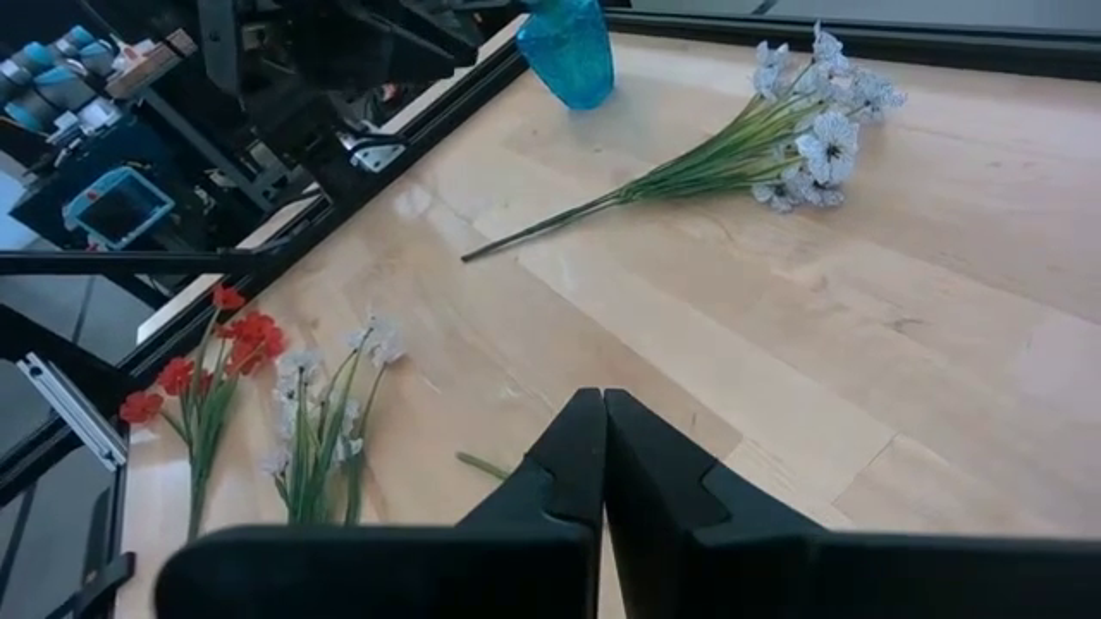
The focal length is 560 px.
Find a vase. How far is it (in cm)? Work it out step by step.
Location: (563, 42)
Endpoints: (525, 55), (611, 55)
Size in the image = 611 − 525 = 86 px
True size ≈ 8.6 cm
Depth = focal length × true size / size in the image = 560 × 8.6 / 86 = 56.0 cm
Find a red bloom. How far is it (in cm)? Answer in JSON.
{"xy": [140, 410], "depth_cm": 59.2}
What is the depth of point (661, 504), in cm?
6.6
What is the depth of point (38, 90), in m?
2.04
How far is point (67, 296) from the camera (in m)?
3.70
